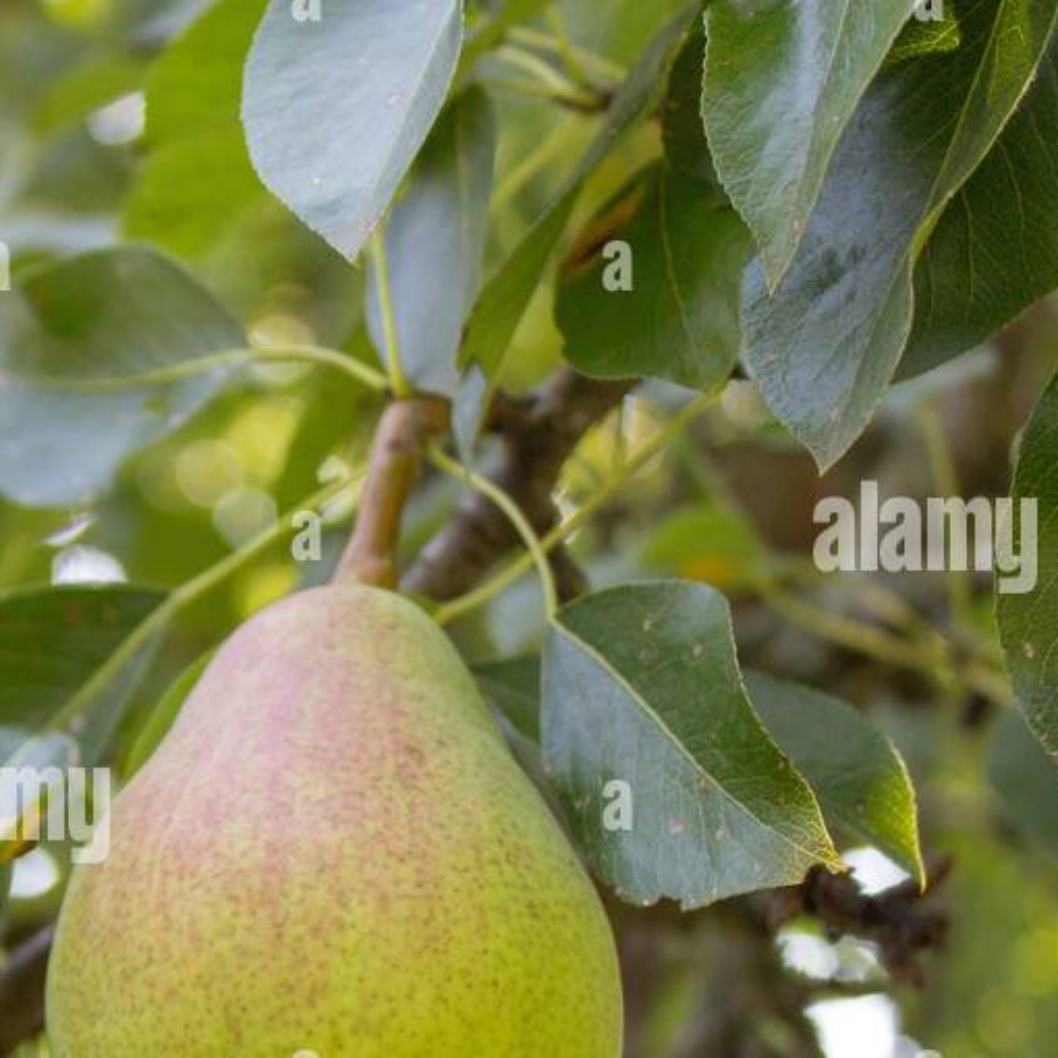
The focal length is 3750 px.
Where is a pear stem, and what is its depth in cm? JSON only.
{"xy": [391, 488], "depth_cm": 51.5}
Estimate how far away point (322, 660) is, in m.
0.47
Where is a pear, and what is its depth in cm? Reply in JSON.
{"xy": [339, 965], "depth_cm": 43.9}
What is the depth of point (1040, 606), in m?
0.48
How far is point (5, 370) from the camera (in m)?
0.59
